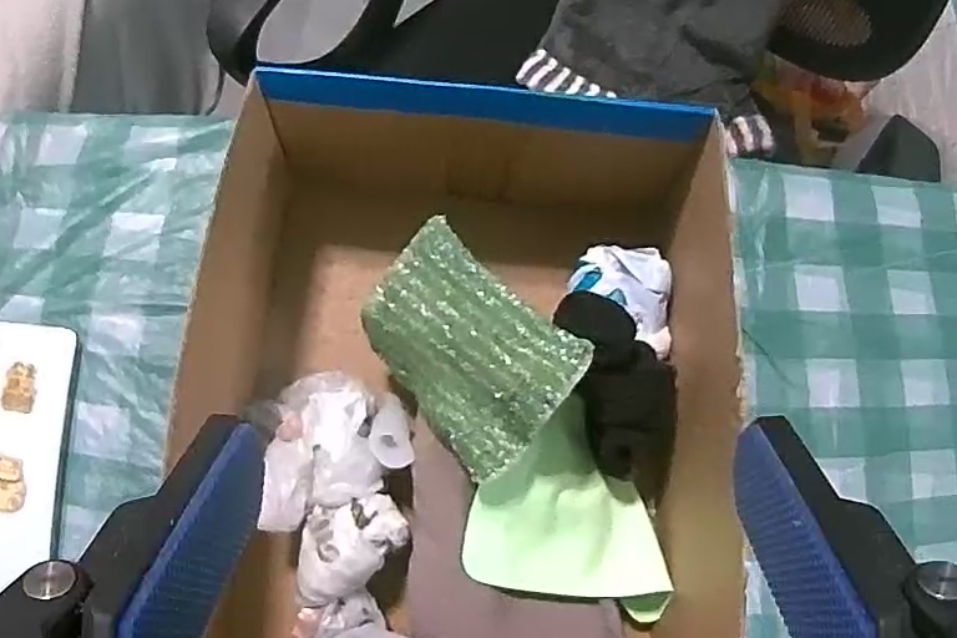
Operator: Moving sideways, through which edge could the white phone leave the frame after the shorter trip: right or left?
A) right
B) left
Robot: B
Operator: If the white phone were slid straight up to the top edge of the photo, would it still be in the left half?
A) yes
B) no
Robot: A
